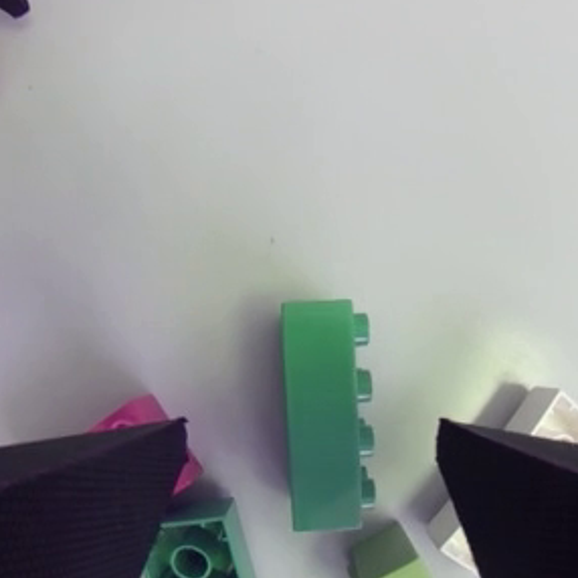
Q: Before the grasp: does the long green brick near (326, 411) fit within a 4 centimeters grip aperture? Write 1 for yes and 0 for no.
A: 1
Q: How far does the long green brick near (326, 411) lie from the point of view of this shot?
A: Close to 11.8 centimeters.
